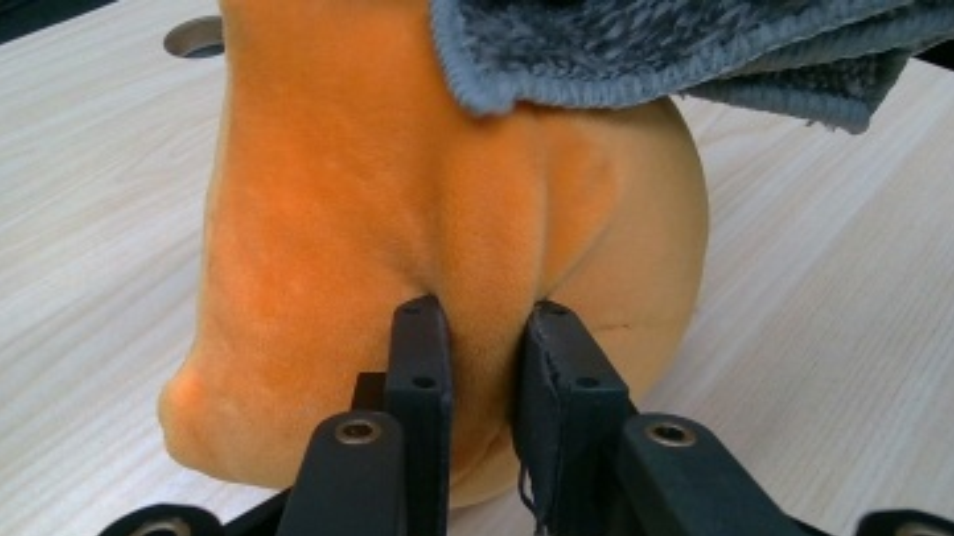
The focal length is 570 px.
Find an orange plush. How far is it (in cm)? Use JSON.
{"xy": [389, 199], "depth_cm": 9.0}
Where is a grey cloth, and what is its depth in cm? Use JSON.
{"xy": [802, 59], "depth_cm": 10.3}
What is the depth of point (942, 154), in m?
0.258
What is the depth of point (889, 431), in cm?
17.8
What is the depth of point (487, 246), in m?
0.088
